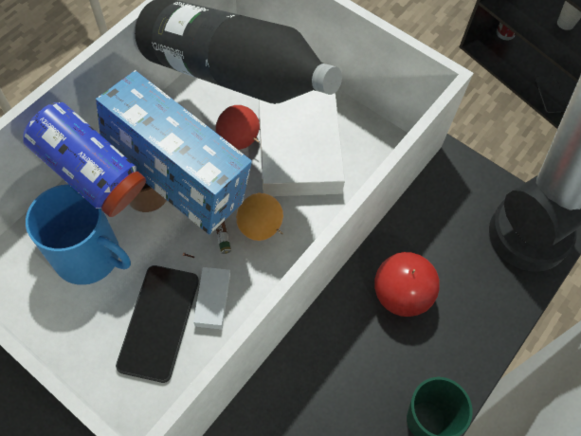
### Please report the distance between the lens and the spot at (315, 372). Say it as you would aloud.
Eight hundred nineteen millimetres

### distance camera the phone located at (157, 324)
Say it as you would aloud.
Eight hundred twenty-eight millimetres

### Could you estimate how far the mug located at (70, 227) is from the camera? Say it as you would aloud.
Eight hundred eighty-three millimetres

### is the spot at (517, 331) nearer to camera compared to the spot at (266, 8)
Answer yes or no.
Yes

### The spot at (171, 96) is how far from the camera? Say it as you would aloud.
Nine hundred ninety-nine millimetres

### Is the spot at (471, 95) farther from the camera than the battery located at (223, 239), or is it the other way around?
The spot at (471, 95)

### What is the true 3D distance from the battery located at (223, 239) to the spot at (171, 96)? Say it as you would aloud.
Two hundred sixty-four millimetres

### What's the camera depth reading for the block located at (211, 298)? Say it as you would aloud.
Eight hundred thirty-six millimetres

